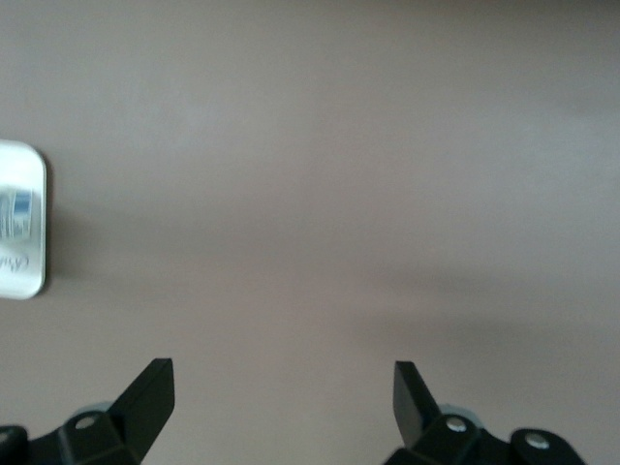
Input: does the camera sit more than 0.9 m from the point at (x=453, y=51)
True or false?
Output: false
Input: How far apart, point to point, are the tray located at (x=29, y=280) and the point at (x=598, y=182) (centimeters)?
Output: 82.1 cm
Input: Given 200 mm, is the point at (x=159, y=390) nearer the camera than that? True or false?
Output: true
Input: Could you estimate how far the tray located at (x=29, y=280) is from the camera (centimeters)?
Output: 54.2 cm
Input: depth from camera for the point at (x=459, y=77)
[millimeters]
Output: 495 mm
